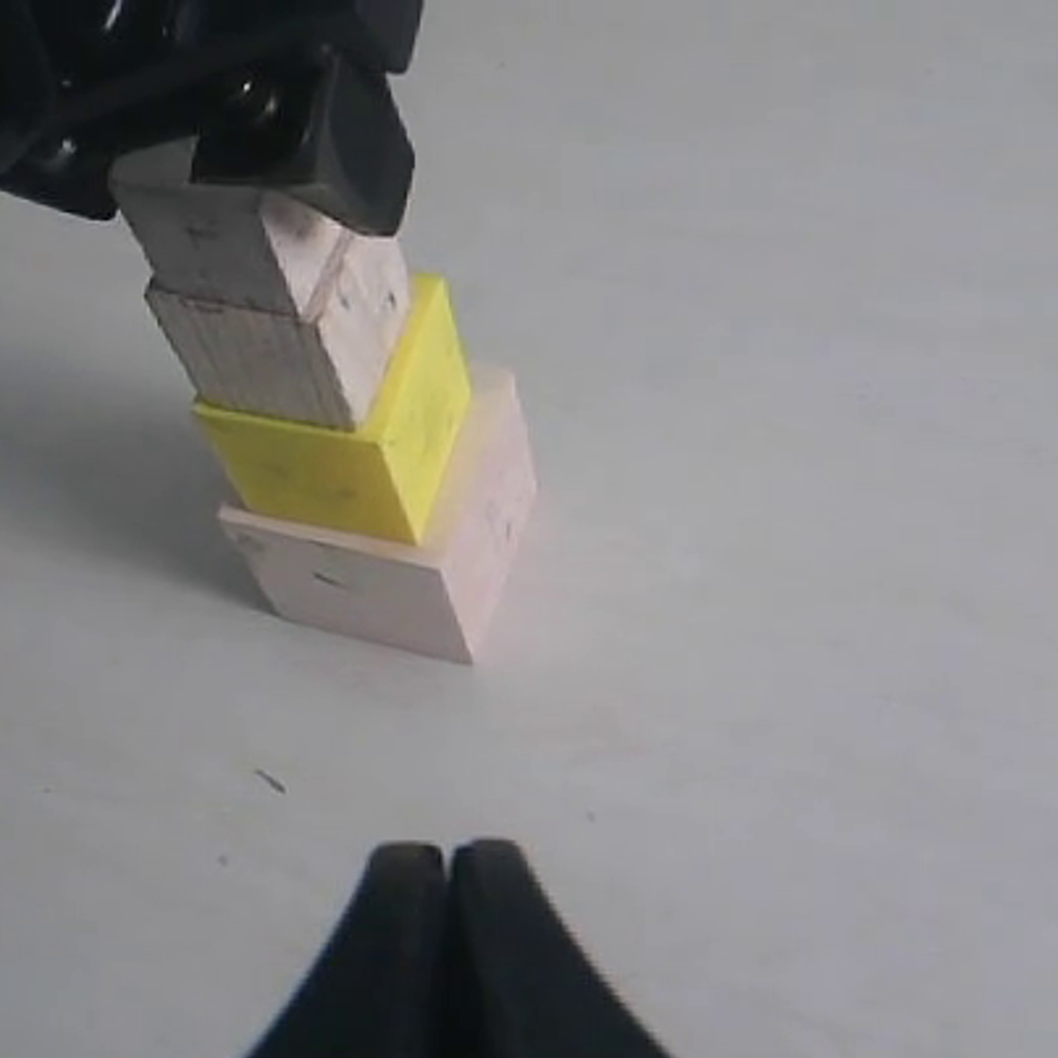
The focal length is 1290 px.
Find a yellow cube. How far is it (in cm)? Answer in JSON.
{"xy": [368, 484], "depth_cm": 38.0}
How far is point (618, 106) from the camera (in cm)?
58.7
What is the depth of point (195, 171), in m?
0.275
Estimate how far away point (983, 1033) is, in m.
0.387
